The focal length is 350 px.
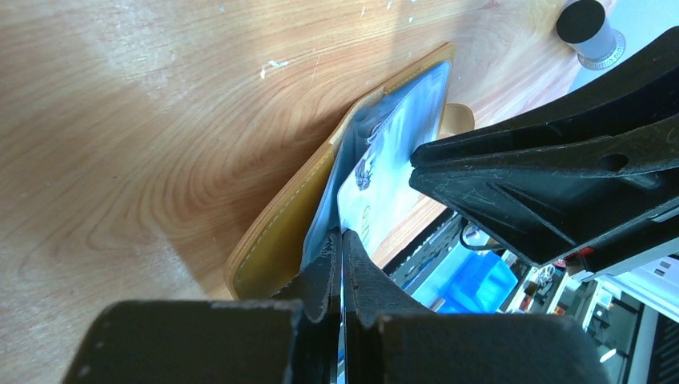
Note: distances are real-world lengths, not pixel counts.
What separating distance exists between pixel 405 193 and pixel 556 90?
462 millimetres

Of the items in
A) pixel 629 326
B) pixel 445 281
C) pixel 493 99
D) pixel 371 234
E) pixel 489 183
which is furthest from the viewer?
pixel 629 326

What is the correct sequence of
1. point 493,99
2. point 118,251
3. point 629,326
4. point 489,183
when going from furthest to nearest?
point 629,326
point 493,99
point 489,183
point 118,251

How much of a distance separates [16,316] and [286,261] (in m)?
0.071

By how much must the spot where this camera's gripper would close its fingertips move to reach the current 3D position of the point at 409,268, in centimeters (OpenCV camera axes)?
(7.1, 6.2, 22.9)

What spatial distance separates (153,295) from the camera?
11.0 centimetres

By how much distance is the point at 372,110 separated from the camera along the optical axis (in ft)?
0.469

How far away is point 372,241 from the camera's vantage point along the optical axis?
0.626 ft

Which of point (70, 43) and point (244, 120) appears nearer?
point (70, 43)

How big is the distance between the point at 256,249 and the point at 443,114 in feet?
0.486

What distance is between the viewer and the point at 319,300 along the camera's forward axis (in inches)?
2.98

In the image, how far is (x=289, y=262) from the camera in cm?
12.5

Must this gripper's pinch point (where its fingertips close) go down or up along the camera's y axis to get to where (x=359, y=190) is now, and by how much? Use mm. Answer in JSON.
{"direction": "up", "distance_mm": 19}

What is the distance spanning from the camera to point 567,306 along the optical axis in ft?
15.677

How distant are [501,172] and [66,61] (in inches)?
5.76

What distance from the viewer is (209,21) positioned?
0.259ft

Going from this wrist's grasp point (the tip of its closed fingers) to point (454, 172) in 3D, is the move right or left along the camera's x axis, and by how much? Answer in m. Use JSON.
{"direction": "right", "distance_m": 0.050}

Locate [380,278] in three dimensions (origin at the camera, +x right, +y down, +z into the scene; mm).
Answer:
(9, 22, 92)

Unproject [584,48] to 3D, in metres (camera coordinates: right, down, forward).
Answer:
(0.235, -0.146, 0.338)

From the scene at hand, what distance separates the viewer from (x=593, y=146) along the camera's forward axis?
0.136 m

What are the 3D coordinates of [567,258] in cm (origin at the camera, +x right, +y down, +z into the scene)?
(10.9, 3.1, 16.8)

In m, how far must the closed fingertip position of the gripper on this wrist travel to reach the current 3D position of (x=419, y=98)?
0.074

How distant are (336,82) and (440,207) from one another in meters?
0.245

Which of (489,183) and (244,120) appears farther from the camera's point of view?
(489,183)

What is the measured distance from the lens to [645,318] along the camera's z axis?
4686 millimetres
